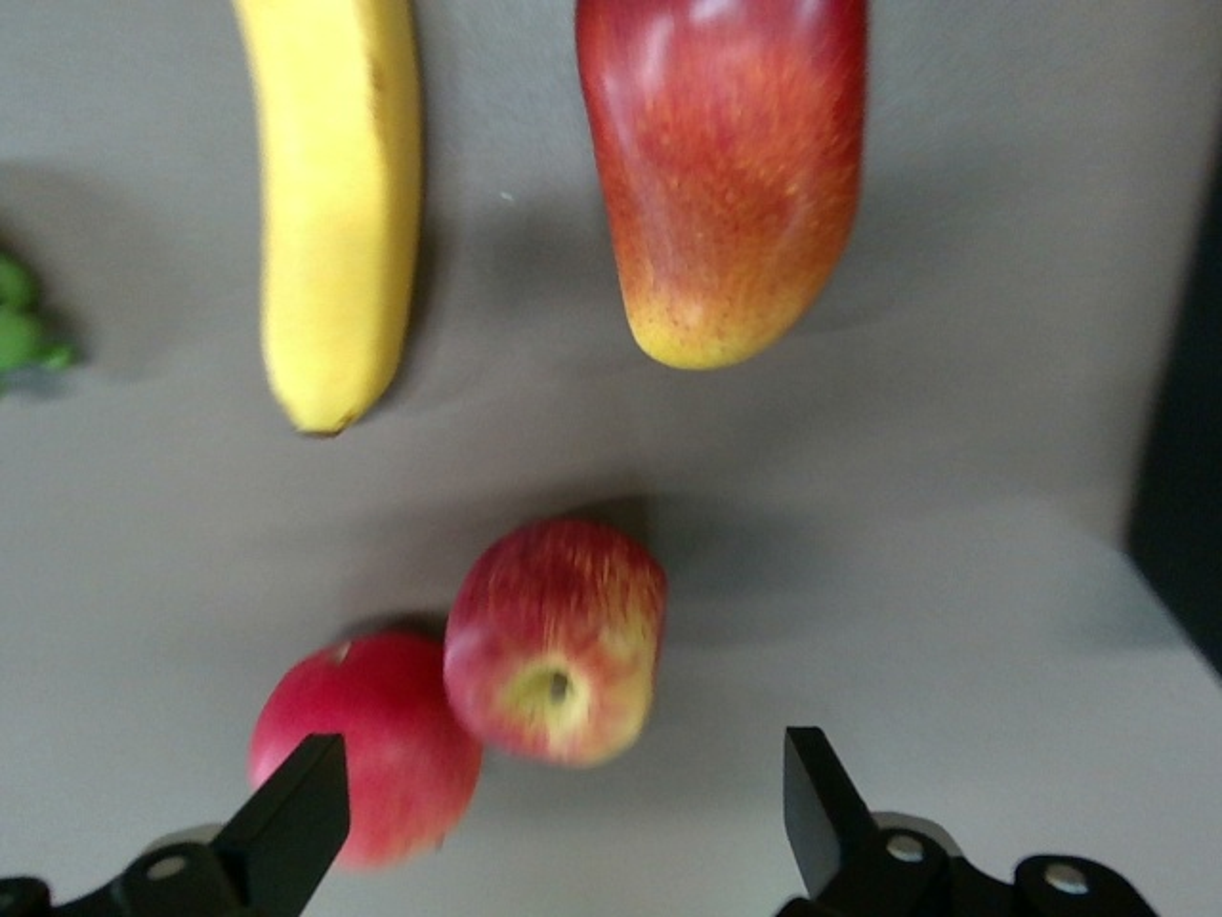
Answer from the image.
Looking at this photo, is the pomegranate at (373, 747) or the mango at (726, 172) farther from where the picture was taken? The pomegranate.
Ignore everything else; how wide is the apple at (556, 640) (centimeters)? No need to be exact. About 6 centimeters.
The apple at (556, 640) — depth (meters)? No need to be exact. About 0.20 meters.
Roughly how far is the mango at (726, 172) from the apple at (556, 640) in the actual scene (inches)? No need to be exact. About 5 inches.
